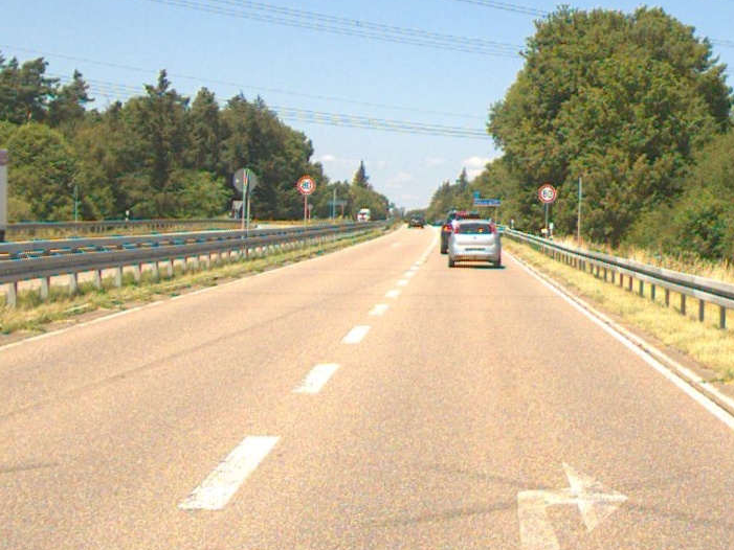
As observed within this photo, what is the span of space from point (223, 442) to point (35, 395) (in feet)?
11.6

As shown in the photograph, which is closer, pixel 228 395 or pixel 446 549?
pixel 446 549

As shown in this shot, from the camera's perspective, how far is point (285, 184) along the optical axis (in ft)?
243

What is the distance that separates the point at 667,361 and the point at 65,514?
11.0 m

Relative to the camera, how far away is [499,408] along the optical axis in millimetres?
14013

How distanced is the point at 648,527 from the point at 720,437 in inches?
148

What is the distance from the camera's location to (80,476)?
1029 centimetres

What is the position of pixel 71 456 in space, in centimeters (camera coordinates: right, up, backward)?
(-188, -110, -1110)

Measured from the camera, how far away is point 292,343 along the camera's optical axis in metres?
20.6

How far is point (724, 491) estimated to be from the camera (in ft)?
31.9

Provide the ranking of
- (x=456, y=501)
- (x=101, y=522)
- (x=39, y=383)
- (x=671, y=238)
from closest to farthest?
(x=101, y=522)
(x=456, y=501)
(x=39, y=383)
(x=671, y=238)

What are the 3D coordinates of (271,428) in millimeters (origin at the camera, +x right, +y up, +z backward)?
(-690, -1070, -12602)

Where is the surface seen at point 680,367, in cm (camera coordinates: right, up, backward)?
(337, -95, -1803)

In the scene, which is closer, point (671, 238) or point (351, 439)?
point (351, 439)

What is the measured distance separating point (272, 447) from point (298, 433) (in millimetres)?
747

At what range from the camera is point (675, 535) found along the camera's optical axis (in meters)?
8.42

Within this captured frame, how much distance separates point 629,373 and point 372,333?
640 centimetres

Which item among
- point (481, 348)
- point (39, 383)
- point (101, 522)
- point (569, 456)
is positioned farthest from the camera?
point (481, 348)

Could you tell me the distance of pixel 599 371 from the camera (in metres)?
17.4

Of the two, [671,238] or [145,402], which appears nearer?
[145,402]

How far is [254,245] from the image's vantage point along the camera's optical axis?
175 feet

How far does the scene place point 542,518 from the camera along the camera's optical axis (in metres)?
8.87

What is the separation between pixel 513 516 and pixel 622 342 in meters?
12.9
